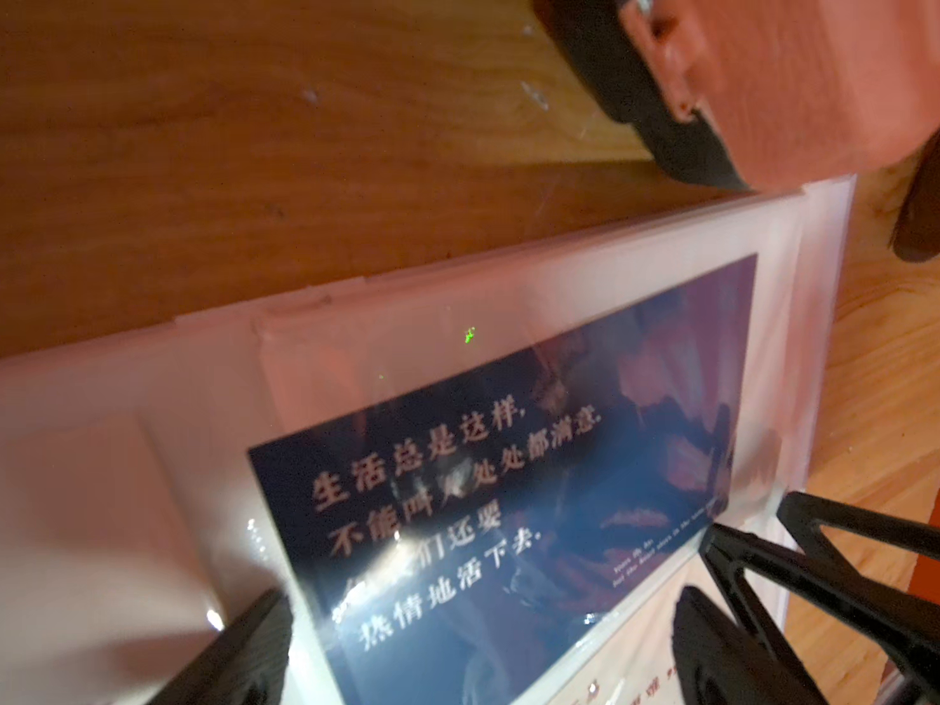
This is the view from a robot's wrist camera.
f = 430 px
How far should the fingers shift up or down, in the wrist frame, to be in line with the navy blue card? Reply in plain English.
Estimate: 0.3 in up.
How far in front of the tool tip does the navy blue card sit along the gripper's axis, ignoring sideways offset? Reply in plain English.
0.8 in ahead.
